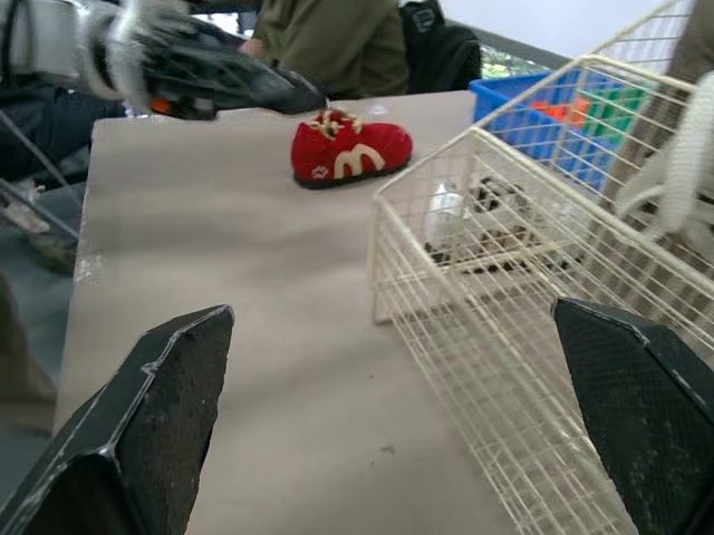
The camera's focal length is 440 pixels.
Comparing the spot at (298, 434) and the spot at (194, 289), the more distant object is the spot at (194, 289).
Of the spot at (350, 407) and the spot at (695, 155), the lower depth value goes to the spot at (695, 155).
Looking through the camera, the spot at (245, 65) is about 27.2 centimeters away.
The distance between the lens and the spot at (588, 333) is 8.7 centimeters.
